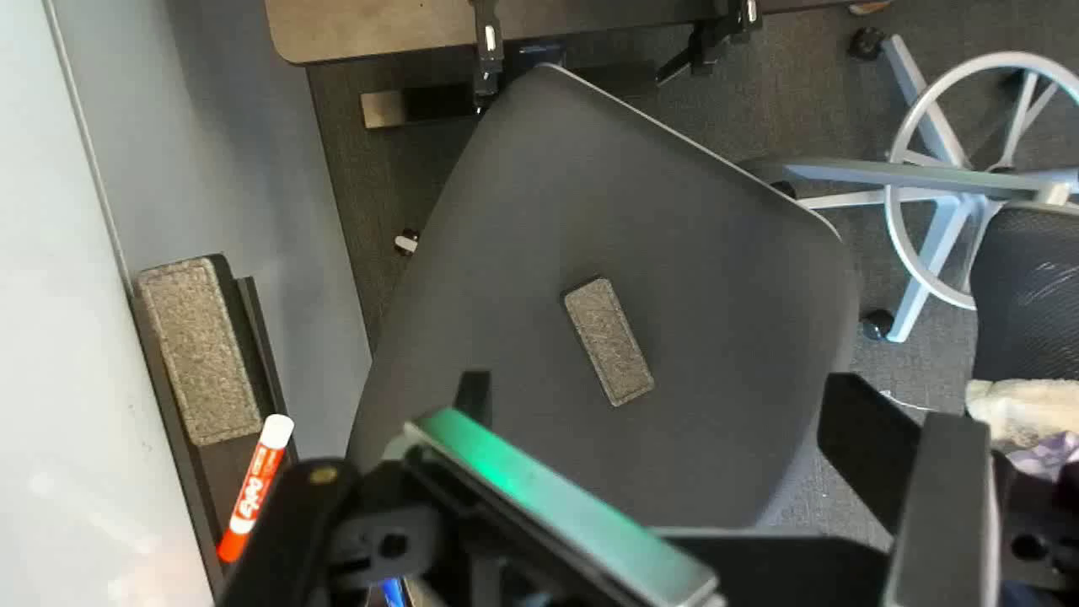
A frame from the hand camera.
**How far should the jaws open to grab the black eraser at (609, 341)? Reply in plain English.**
To fit around the black eraser at (609, 341), the fingers should spread 5.3 cm.

**Please, the length of the black eraser at (609, 341)? Reply in plain English.**
In the real world, the longest dimension of the black eraser at (609, 341) is about 13.4 cm.

**Which has the larger depth value, the chair seat at (673, 210) or the ledge at (220, 468)? Reply in plain English.**
Depth comparison of the chair seat at (673, 210) and the ledge at (220, 468): the farther is the chair seat.

